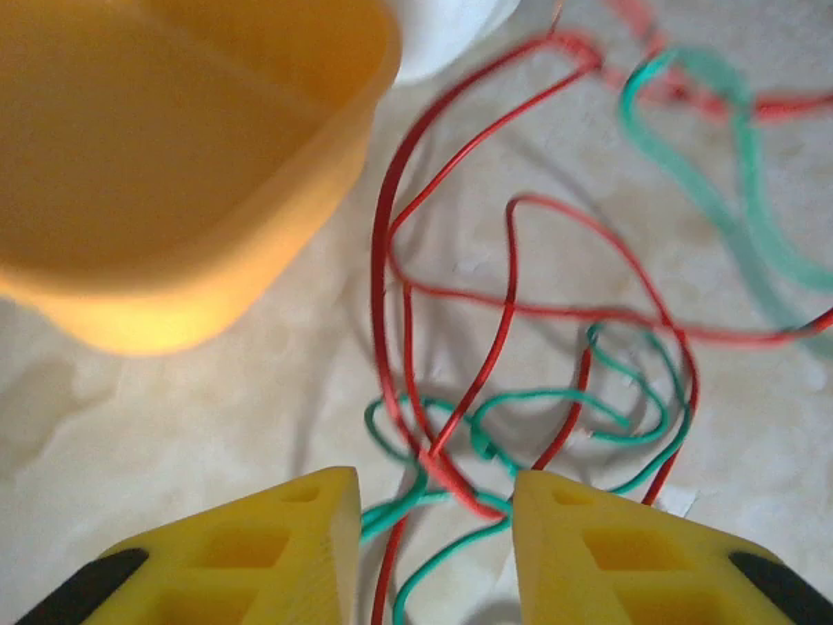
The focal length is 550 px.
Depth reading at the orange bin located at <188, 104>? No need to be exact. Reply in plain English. About 24cm from the camera.
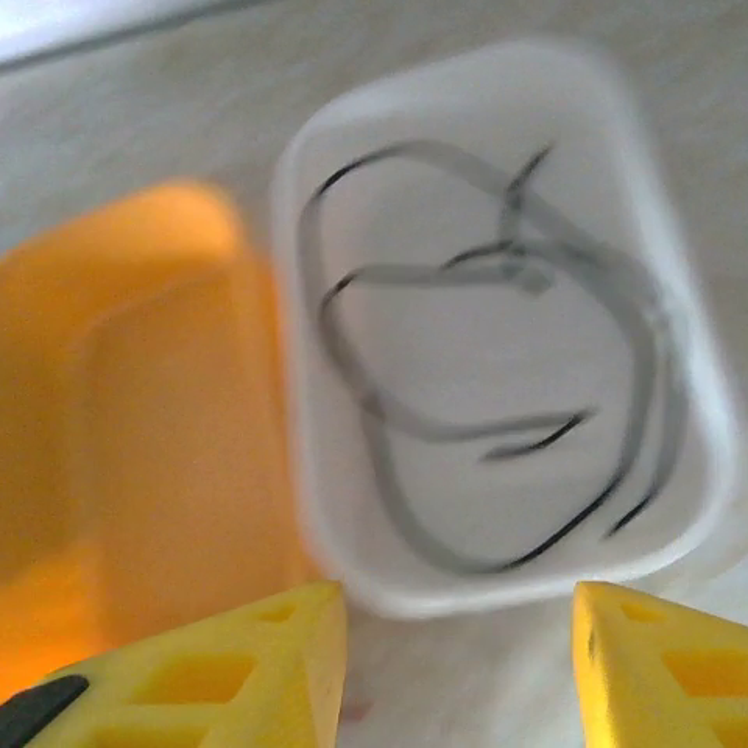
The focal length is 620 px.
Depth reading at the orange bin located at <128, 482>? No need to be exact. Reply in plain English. About 33cm from the camera.
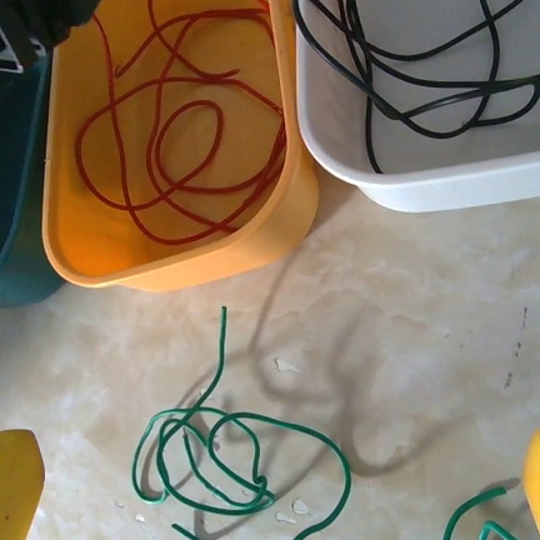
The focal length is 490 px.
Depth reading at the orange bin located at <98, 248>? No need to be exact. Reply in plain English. About 31cm from the camera.
